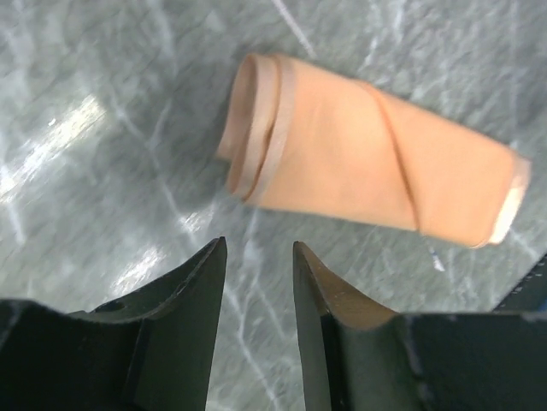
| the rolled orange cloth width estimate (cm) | 8.5 |
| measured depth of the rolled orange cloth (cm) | 20.1 |
